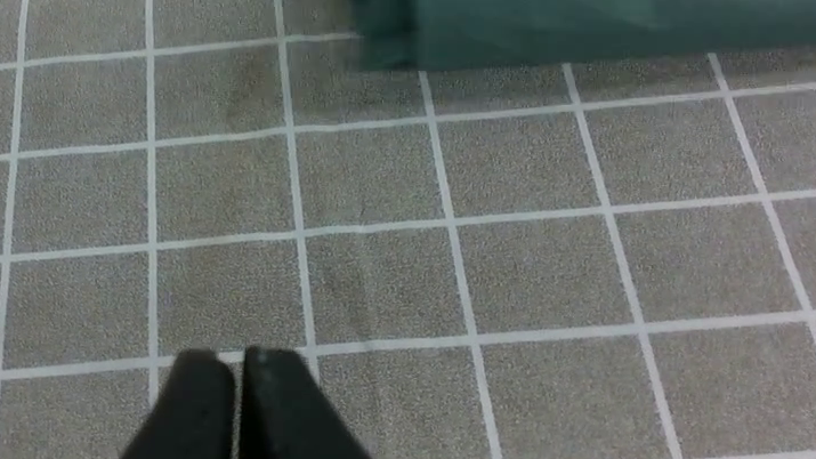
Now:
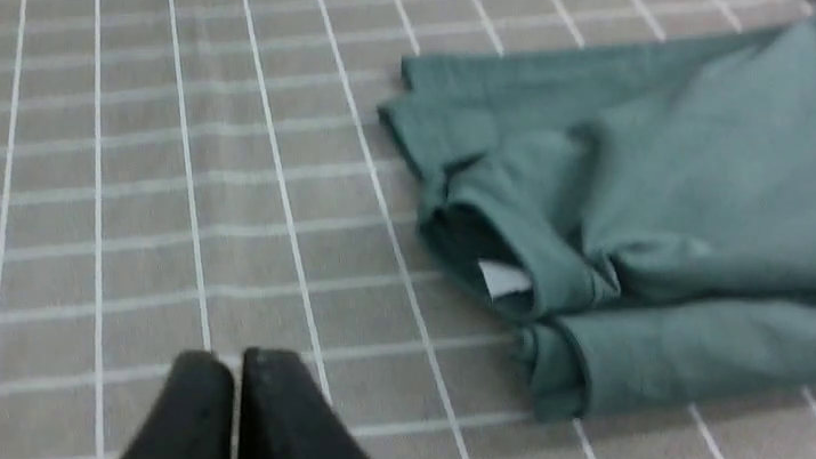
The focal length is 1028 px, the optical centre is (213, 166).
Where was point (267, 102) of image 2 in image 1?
out of view
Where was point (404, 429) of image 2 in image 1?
[515, 111]
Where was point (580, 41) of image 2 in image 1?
out of view
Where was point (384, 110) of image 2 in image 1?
out of view
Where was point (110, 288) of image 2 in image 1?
out of view
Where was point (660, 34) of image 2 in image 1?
out of view
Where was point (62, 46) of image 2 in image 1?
out of view
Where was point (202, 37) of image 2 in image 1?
out of view
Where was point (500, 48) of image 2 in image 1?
out of view
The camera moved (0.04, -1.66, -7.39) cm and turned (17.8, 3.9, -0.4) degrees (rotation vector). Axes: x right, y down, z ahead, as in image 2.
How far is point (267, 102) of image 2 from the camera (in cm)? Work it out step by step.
Match in image 1: out of view, so can't triangulate
Depth ≈ 57.5 cm
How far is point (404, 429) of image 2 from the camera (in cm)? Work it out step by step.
Match in image 1: (515, 111)
Lens distortion: small
With the camera's turn undone = (515, 111) rotated by (-17.8, -3.9, 0.4) degrees = (448, 437)
Parallax in x = 448 − 404 = 44 px
Pixels from centre = 448 − 213 = 235 px
Depth = (focal length × move right − pixels from centre × move ahead) / parallax = (1028 × 0.04 − 235 × (-7.39)) / 44 = (41.12 − (-1736.65)) / 44 = 1777.77 / 44 = 40.4 cm
